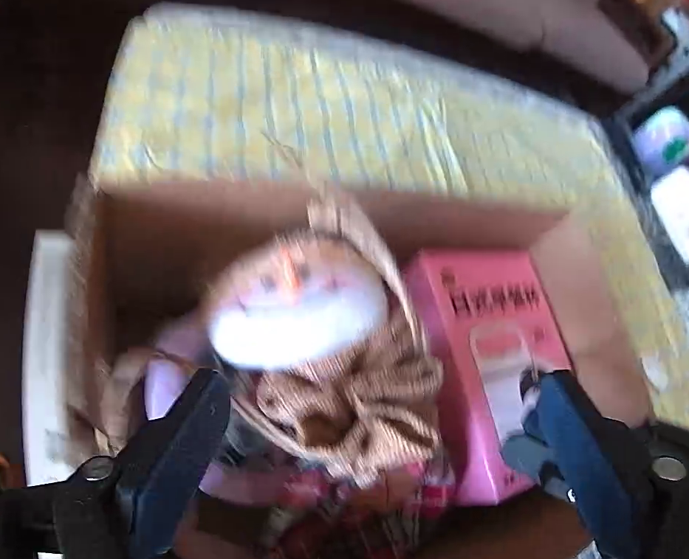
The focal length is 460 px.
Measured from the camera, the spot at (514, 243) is 30.2 centimetres away.
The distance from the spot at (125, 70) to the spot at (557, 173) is 56.1 centimetres.
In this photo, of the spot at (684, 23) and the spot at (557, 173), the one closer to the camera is the spot at (557, 173).
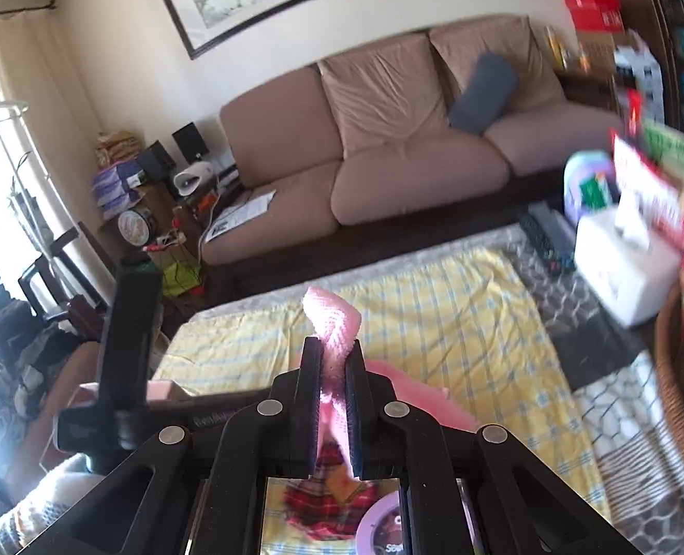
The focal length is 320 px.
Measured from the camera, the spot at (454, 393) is 36.8 centimetres away.
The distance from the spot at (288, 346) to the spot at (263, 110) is 139.0 centimetres.
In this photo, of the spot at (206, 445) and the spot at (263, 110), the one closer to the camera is the spot at (206, 445).
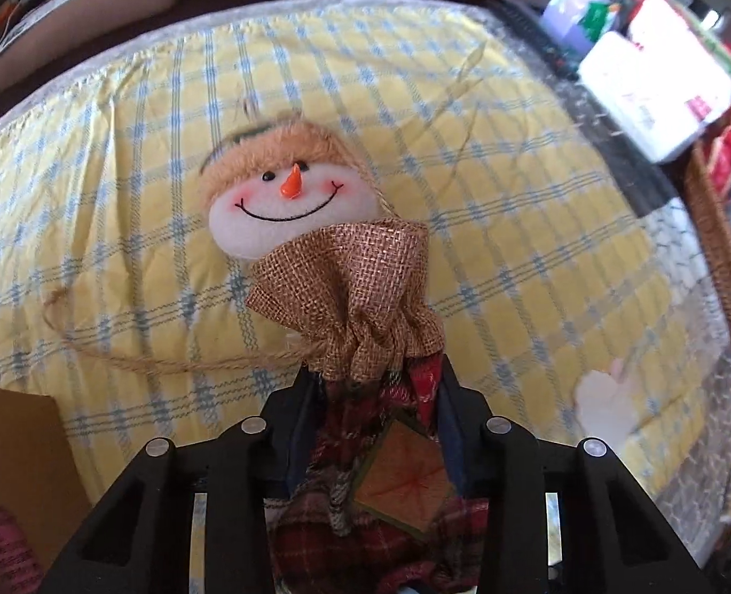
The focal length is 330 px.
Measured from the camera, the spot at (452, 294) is 17.2 centimetres away.
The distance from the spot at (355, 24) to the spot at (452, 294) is 28.2 centimetres.
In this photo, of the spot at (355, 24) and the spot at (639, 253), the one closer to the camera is the spot at (639, 253).
